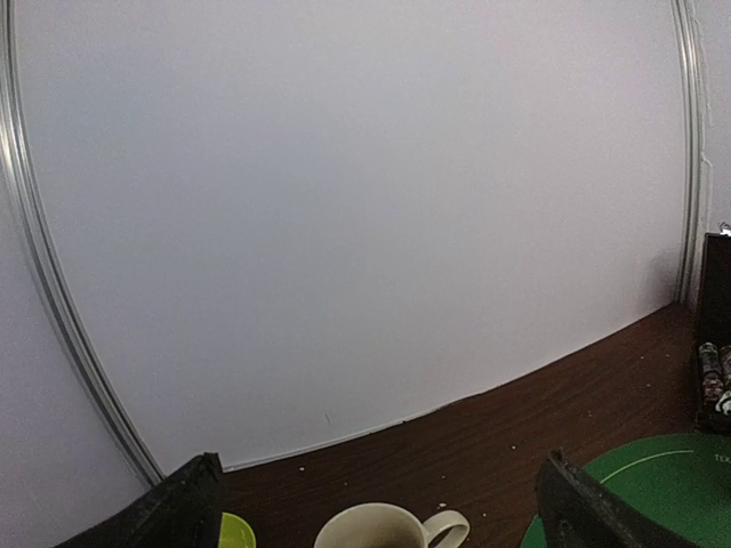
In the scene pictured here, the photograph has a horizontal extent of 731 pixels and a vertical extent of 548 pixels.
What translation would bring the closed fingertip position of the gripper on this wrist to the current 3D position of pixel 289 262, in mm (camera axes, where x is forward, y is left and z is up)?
(383, 111, 82)

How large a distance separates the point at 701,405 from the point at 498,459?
0.331m

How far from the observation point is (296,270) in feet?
1.582

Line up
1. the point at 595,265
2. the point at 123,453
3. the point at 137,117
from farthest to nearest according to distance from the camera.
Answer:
the point at 595,265 > the point at 123,453 > the point at 137,117

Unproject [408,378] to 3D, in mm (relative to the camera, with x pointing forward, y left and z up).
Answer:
(582, -49, -143)

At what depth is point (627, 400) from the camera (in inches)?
20.34

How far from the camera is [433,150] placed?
48.3 centimetres

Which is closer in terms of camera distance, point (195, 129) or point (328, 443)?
point (195, 129)

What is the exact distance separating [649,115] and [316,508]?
89.0 cm

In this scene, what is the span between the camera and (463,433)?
0.539 metres

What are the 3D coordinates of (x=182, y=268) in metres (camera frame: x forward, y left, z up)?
(0.438, 0.243, 0.021)

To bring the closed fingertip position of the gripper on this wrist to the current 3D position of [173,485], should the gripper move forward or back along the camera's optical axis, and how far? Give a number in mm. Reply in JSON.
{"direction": "back", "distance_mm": 21}

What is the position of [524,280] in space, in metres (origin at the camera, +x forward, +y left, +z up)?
(0.591, -0.240, 0.009)

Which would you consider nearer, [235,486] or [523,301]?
[235,486]

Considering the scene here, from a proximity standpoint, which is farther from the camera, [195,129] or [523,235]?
[523,235]

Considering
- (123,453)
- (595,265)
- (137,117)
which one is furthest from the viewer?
(595,265)

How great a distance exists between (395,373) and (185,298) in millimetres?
321

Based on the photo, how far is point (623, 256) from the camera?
0.653 metres

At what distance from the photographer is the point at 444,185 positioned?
50.3cm

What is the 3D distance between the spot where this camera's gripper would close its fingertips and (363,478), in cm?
44.9

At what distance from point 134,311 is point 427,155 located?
0.438m

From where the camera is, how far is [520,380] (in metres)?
0.627

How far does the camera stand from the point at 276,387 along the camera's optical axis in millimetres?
525

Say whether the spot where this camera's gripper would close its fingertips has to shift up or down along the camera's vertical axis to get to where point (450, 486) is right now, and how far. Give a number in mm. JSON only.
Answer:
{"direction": "down", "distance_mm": 210}

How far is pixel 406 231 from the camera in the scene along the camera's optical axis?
50.8cm

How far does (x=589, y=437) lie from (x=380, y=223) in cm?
42.8

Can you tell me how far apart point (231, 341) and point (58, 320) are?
9.65 inches
